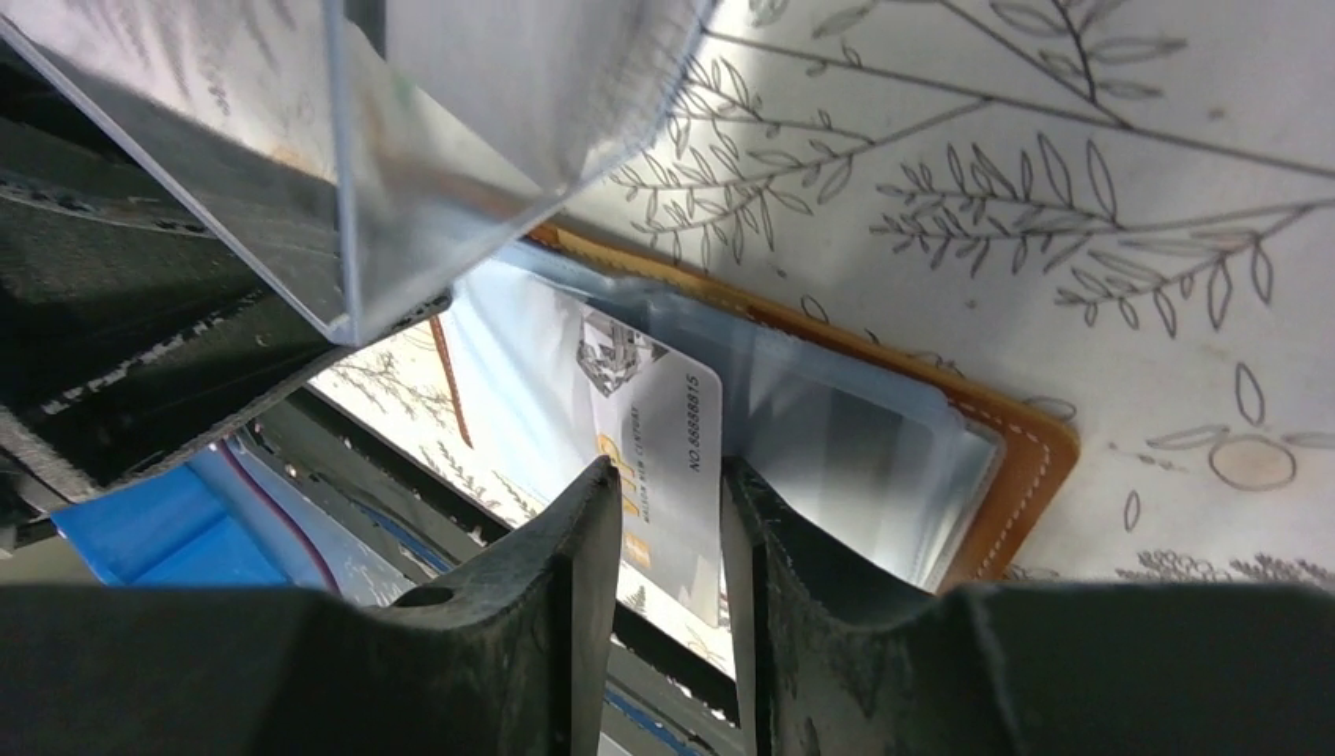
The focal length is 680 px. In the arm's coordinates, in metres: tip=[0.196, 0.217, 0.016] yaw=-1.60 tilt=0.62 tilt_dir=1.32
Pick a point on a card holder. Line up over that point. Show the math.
Card holder: pixel (1041, 441)
Going straight down, the gripper lands at: (683, 455)
Offset right in the image ~ 0.063 m
Offset up in the image ~ 0.035 m
Image right, in the arm's axes = (cos(yaw), sin(yaw)) = (cos(-1.60), sin(-1.60)) = (-0.029, -1.000)
Image up, in the arm's axes = (-sin(yaw), cos(yaw)) = (1.000, -0.029)
Move = offset right * image right + offset up * image up = 0.063 * (-0.029, -1.000) + 0.035 * (1.000, -0.029) = (0.033, -0.064) m
New position = tip + move = (0.196, 0.217) + (0.033, -0.064) = (0.229, 0.153) m
Distance to move = sqrt(0.033**2 + (-0.064)**2) = 0.072 m
Lined up before the move (within 0.02 m)? 0.072 >= 0.02, so no
